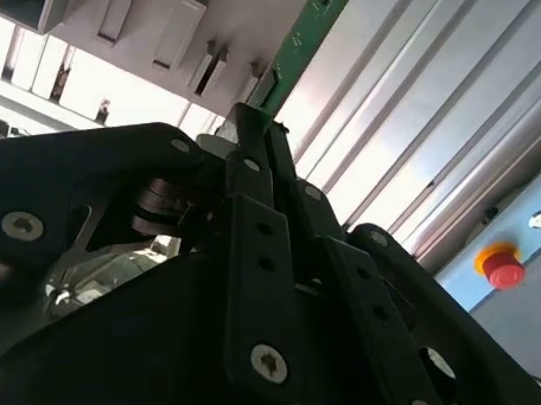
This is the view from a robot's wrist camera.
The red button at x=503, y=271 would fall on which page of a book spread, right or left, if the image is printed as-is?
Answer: right
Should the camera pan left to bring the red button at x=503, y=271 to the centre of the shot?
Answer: no
